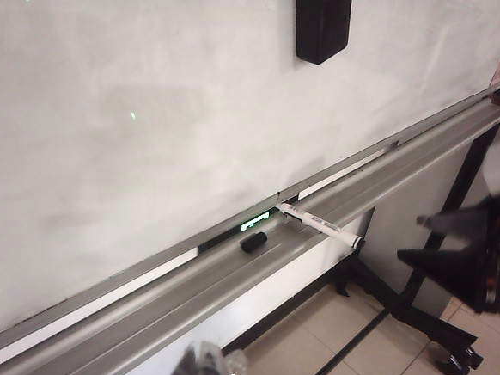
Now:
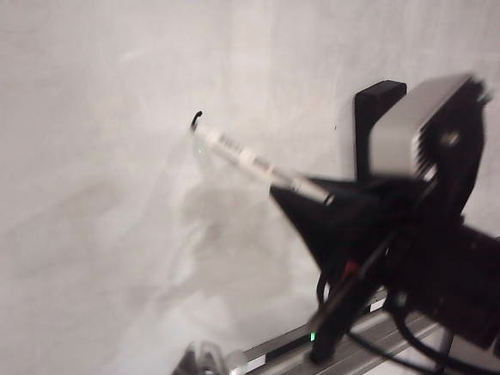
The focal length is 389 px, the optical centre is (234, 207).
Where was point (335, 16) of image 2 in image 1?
out of view
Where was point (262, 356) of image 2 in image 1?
[195, 248]
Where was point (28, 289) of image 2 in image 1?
out of view
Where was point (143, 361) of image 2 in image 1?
[47, 265]
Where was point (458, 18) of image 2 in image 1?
out of view
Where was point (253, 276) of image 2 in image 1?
[178, 160]
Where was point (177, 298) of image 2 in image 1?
[81, 187]
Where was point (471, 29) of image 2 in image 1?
out of view
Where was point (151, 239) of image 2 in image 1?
[30, 107]
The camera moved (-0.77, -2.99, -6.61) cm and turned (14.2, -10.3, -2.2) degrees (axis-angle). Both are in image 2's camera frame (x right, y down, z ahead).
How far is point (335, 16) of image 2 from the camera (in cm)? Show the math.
Same point in image 1: out of view, so can't triangulate
Depth by eye ≈ 35.4 cm
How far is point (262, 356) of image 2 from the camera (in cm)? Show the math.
Same point in image 1: (195, 248)
Lens distortion: small
Corrected for the turn = (195, 248) rotated by (-14.2, 10.3, 2.2) degrees = (262, 350)
Parallax in y = 350 − 356 = -6 px, too small to triangulate
Depth by eye ≈ 48.9 cm
